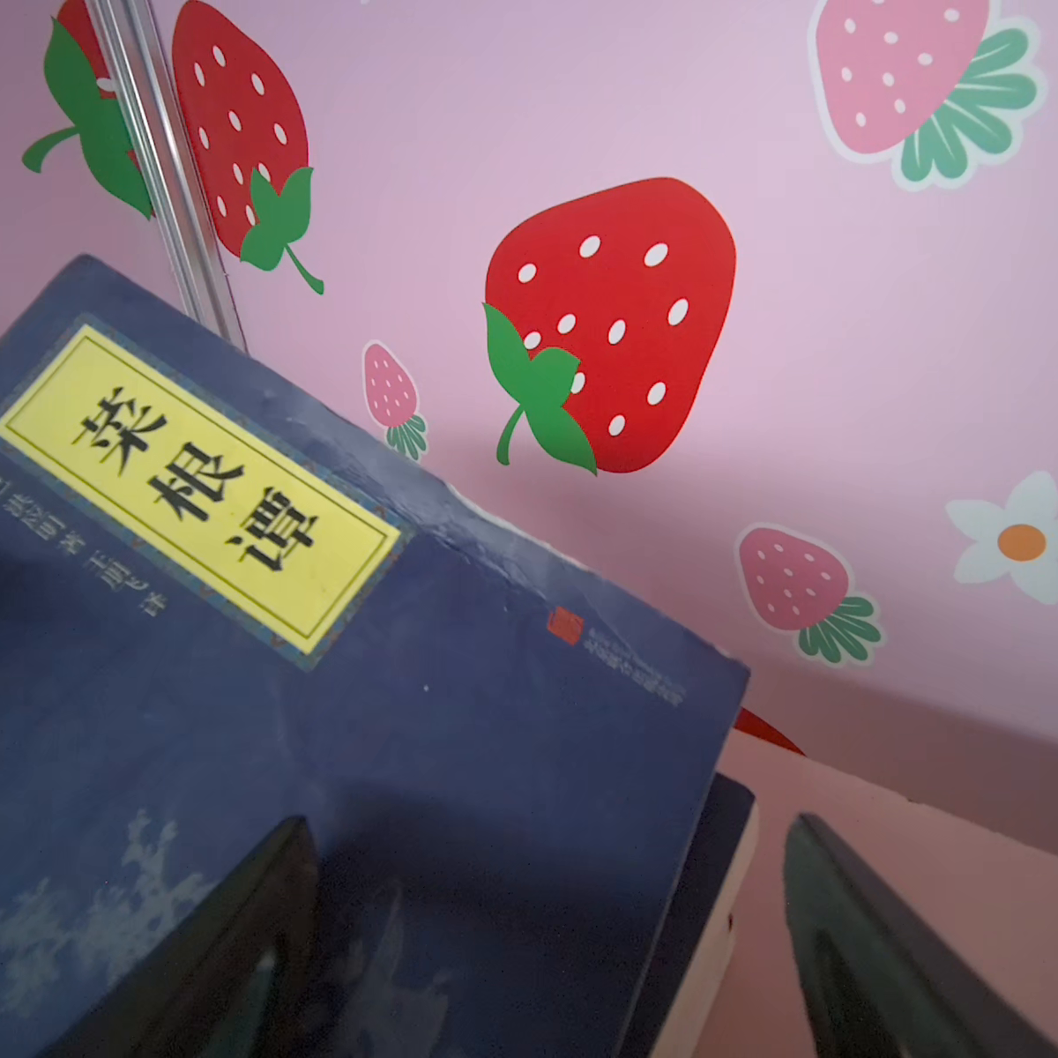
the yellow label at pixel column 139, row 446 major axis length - 0.082 meters
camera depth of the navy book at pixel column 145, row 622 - 0.109 meters
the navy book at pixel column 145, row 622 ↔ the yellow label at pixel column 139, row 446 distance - 0.036 meters
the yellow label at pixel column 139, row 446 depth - 0.123 meters
